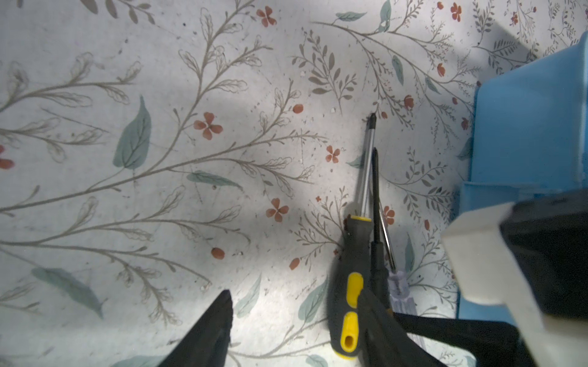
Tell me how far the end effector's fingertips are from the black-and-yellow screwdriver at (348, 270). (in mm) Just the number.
59
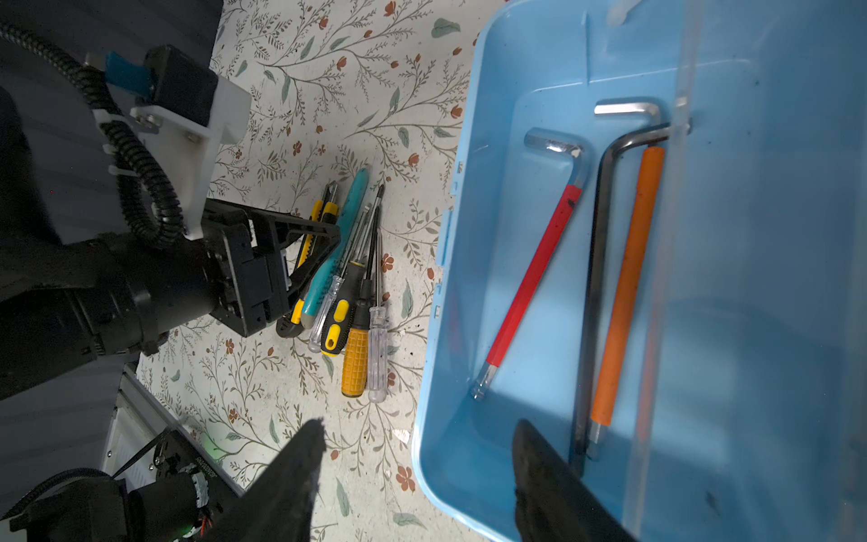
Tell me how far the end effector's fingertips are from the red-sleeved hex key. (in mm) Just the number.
145
